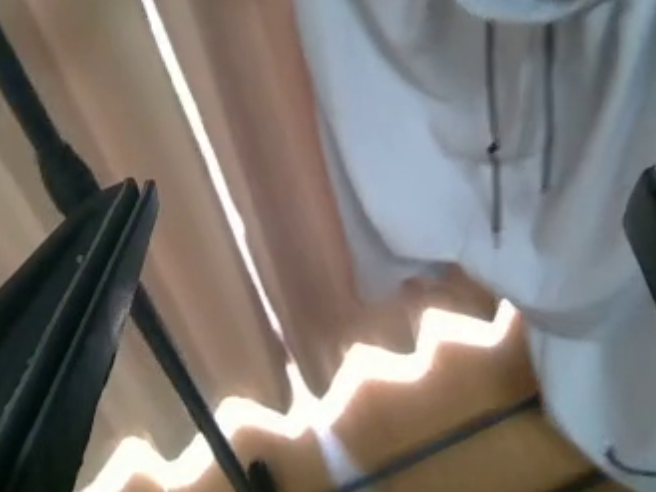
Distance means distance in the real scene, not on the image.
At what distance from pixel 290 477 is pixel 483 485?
1.035 feet

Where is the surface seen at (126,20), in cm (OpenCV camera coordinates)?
(-18.5, -20.9, 59.5)

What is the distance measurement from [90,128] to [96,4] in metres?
0.130

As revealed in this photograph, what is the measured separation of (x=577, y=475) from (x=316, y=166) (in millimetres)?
665

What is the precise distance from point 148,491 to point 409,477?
0.437 metres

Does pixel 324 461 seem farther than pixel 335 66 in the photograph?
Yes

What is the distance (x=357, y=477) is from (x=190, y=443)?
0.932 ft

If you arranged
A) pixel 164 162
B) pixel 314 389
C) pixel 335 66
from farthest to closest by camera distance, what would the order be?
pixel 314 389 → pixel 164 162 → pixel 335 66

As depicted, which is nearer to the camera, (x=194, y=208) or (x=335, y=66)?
(x=335, y=66)

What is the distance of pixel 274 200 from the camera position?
0.782m

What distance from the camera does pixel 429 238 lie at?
563 millimetres

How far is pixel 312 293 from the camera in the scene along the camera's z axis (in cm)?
91.4

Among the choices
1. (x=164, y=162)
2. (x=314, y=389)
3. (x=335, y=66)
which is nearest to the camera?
(x=335, y=66)

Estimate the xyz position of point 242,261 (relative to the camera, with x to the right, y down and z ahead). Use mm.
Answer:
(-107, 19, 828)

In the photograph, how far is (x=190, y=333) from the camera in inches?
35.89

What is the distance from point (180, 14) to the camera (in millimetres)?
606

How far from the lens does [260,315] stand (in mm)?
907

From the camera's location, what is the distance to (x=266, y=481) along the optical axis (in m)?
1.078

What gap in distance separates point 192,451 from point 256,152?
0.605 metres

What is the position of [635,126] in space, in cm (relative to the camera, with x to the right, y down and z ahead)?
(16.9, -6.6, 34.8)

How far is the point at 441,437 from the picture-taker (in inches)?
43.25

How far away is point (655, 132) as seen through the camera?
0.339 meters

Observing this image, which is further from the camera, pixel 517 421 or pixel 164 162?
pixel 517 421
